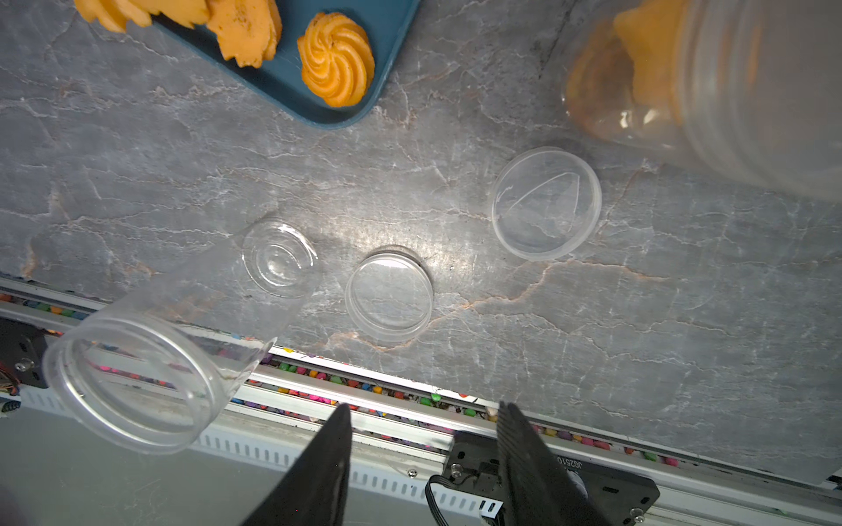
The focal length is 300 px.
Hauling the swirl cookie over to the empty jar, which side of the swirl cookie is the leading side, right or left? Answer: left
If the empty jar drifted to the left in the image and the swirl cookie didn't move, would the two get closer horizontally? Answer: no
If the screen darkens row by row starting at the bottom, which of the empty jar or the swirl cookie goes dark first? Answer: the empty jar
